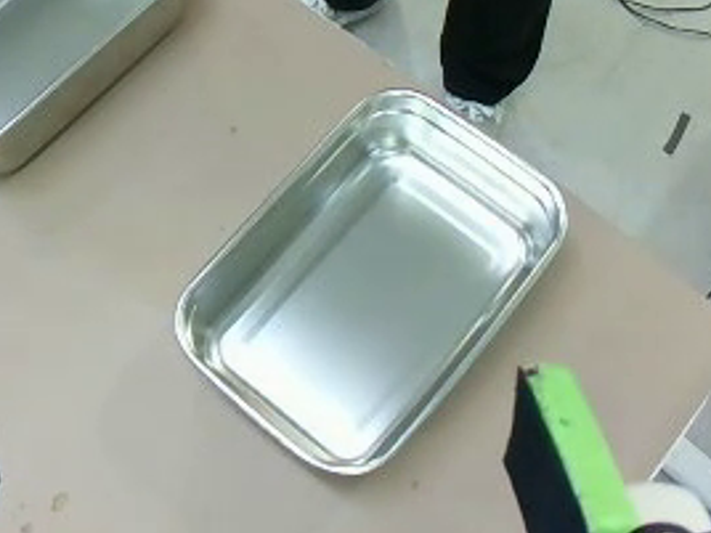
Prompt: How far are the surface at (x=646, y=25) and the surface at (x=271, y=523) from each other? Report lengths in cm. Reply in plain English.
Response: The actual distance between the surface at (x=646, y=25) and the surface at (x=271, y=523) is close to 140.9 centimeters.

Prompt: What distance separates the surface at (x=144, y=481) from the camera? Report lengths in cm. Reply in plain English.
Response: In camera coordinates, the surface at (x=144, y=481) has a depth of 47.7 centimeters.

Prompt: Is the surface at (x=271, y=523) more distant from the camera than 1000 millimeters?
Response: no

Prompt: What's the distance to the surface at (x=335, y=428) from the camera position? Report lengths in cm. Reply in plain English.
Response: The surface at (x=335, y=428) appears at a camera distance of 49.3 centimeters.

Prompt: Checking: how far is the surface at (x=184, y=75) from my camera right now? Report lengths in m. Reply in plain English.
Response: In camera coordinates, the surface at (x=184, y=75) has a depth of 0.561 meters.

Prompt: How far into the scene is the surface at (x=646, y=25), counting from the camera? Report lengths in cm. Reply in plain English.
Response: The range from the camera to the surface at (x=646, y=25) is 163.9 centimeters.

